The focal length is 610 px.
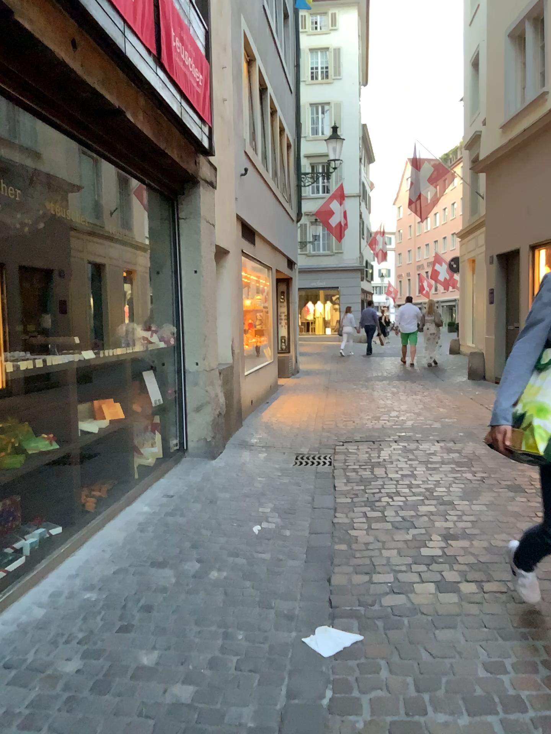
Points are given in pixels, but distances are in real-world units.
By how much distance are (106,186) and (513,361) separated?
10.5 feet

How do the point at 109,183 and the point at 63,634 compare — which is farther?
the point at 109,183

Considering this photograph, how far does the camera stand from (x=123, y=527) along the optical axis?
3.78 metres

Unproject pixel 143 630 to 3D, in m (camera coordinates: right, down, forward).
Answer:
(-0.55, 1.14, 2.57)

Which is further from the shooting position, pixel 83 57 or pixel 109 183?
pixel 109 183

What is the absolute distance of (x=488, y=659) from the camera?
7.56 ft

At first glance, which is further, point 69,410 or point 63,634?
point 69,410

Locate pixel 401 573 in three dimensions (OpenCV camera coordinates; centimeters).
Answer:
(64, 109, 311)

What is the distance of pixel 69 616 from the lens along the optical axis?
2682mm

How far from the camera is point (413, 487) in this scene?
181 inches

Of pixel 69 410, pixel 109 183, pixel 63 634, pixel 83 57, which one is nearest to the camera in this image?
pixel 63 634

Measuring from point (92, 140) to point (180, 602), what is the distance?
2798 millimetres

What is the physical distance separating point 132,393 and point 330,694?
295 centimetres

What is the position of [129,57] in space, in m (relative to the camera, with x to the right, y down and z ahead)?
(-0.82, -1.71, 3.49)

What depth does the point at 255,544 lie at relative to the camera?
3.59 meters

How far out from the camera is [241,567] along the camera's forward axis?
3.25 metres

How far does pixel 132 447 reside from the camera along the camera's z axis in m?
4.71

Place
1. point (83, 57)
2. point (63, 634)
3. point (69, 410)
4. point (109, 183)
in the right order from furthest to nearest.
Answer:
point (109, 183) > point (69, 410) > point (83, 57) > point (63, 634)

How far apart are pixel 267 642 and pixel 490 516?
197 centimetres

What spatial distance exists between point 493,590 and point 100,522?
2.31 meters

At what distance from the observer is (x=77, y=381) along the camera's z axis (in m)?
3.89

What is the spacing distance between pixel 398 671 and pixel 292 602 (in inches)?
27.5

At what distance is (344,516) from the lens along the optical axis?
4078mm
